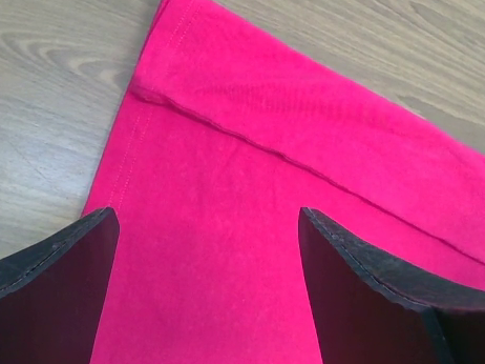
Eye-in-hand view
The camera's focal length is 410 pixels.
Would a move to the left bring the gripper in line with the cloth at (237,133)? -> no
Range to the cloth at (237,133)? -> Approximately 30.6 cm.
